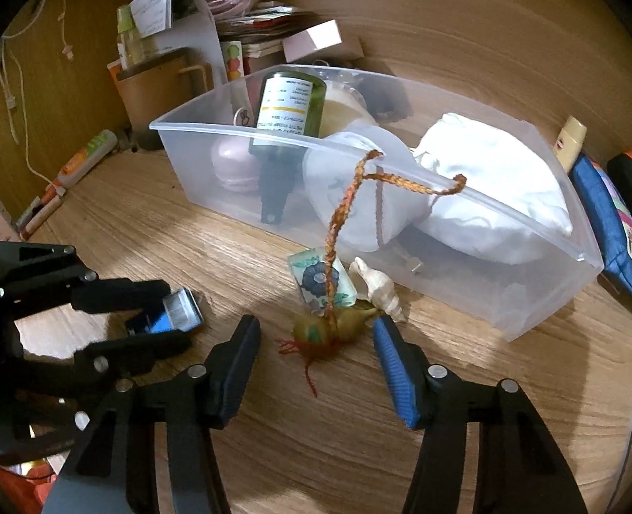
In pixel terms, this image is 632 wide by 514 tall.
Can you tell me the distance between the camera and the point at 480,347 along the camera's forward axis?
0.376 ft

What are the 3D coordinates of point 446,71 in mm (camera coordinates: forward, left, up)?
(222, -158, 224)

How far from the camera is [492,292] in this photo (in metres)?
0.104

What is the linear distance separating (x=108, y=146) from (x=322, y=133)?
0.333 m

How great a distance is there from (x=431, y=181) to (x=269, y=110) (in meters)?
0.098

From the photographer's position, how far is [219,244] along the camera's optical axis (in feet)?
0.528

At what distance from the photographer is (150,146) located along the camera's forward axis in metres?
0.247

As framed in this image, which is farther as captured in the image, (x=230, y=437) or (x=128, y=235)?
(x=128, y=235)

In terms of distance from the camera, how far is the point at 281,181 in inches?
4.76

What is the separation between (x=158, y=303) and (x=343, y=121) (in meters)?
0.156

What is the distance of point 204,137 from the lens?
11.9 centimetres

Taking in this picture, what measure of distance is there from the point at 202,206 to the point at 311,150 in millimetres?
124

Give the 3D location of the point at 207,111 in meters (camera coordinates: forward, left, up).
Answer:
(0.165, 0.084, 0.113)

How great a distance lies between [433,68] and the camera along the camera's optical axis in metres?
0.227

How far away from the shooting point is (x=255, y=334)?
0.355ft

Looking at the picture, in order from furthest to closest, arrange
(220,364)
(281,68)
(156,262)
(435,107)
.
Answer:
(281,68), (435,107), (156,262), (220,364)

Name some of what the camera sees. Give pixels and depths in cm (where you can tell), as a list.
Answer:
- tabletop [278, 440]: 9.2 cm
- gourd charm [328, 332]: 11.3 cm
- clear bin [507, 298]

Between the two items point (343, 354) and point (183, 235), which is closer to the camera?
point (343, 354)
